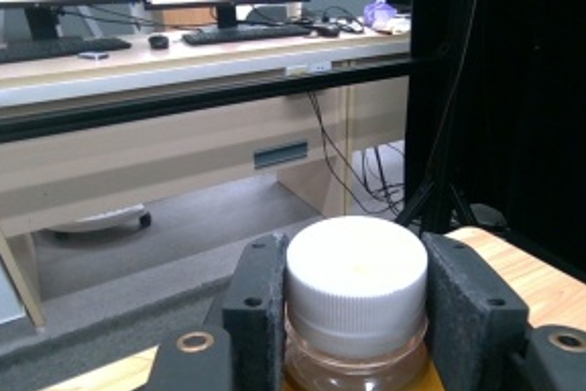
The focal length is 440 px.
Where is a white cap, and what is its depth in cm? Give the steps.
Position in the image: (381, 286)
Opposite edges: (287, 287), (424, 287)
Apparent span = 424 - 287 = 137 px
Physical span ≈ 2.5 cm
Depth = focal length * physical span / apparent span = 440 * 2.5 / 137 = 8.0 cm
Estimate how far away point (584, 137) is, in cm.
131.5
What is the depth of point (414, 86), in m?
1.374
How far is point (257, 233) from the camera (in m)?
1.837
